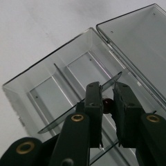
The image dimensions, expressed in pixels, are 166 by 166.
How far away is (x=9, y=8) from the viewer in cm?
26.2

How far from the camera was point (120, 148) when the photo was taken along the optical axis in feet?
0.560

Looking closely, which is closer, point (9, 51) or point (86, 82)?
point (86, 82)

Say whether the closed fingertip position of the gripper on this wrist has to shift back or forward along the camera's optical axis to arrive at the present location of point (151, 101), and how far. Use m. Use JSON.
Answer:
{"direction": "forward", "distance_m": 0.062}

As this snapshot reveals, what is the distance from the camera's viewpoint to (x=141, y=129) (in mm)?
67

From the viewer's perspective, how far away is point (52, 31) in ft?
0.774

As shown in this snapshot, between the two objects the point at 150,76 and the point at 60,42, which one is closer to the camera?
the point at 150,76

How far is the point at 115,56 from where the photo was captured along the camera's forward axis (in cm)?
16.6

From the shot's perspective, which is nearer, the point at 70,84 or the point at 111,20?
the point at 70,84

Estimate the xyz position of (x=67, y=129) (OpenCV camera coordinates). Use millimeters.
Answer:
(-7, 20, 64)

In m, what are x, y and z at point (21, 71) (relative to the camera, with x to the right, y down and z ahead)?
(-0.089, -0.016, 0.220)

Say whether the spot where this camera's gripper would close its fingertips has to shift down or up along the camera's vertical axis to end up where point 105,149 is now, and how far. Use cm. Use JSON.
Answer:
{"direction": "down", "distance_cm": 6.9}

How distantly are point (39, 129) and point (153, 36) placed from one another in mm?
203

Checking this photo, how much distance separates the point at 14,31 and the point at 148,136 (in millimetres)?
252

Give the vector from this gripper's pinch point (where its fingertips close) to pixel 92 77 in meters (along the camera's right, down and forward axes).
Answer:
(-0.001, -0.016, 0.091)

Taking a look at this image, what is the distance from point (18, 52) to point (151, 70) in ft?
0.639

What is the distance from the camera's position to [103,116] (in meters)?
0.185

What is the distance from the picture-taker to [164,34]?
0.212m

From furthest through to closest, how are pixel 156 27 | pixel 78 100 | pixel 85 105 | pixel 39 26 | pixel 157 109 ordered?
1. pixel 39 26
2. pixel 156 27
3. pixel 78 100
4. pixel 157 109
5. pixel 85 105

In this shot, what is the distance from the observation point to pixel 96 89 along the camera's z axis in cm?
9.4

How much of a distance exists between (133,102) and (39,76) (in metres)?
0.144

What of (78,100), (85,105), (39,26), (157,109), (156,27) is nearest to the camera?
(85,105)

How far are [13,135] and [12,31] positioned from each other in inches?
6.27

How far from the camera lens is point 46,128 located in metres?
0.173

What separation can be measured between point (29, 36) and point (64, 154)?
0.734ft

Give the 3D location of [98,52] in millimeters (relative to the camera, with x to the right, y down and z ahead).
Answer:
(22, -42, 210)

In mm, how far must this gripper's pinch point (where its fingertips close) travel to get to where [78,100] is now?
87
